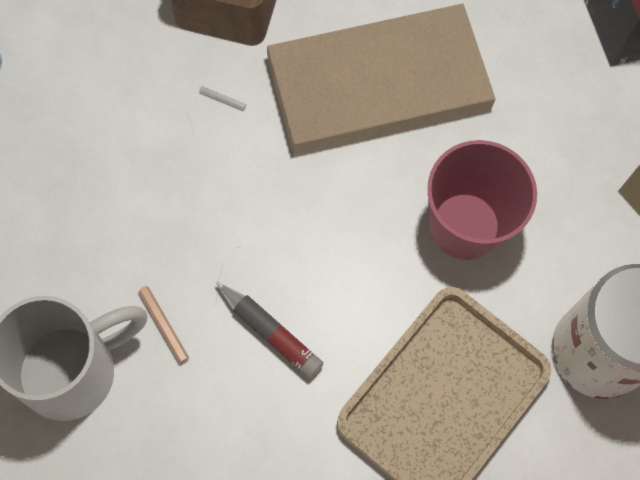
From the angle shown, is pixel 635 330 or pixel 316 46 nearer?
pixel 635 330

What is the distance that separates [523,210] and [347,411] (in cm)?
19.4

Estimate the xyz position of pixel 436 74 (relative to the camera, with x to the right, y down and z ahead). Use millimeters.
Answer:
(92, -131, 863)

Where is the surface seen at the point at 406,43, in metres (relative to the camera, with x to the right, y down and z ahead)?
(0.069, -0.157, 0.871)

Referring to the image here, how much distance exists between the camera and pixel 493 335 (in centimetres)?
82.1

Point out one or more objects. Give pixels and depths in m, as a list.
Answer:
- box [379, 79]: 0.860 m
- marker [272, 332]: 0.802 m

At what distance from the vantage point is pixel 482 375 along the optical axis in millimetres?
811

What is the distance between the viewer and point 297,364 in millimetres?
798

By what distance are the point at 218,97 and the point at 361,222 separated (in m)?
0.154

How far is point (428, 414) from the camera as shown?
80.1cm

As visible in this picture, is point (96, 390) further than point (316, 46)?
No

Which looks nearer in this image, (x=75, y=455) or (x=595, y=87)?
(x=75, y=455)

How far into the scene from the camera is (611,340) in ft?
2.336

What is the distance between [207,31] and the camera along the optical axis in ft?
2.914

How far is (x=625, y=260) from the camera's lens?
0.846 m

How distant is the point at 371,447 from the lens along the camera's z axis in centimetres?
79.2

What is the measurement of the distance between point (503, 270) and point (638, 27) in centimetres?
21.4

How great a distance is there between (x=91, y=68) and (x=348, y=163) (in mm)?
223
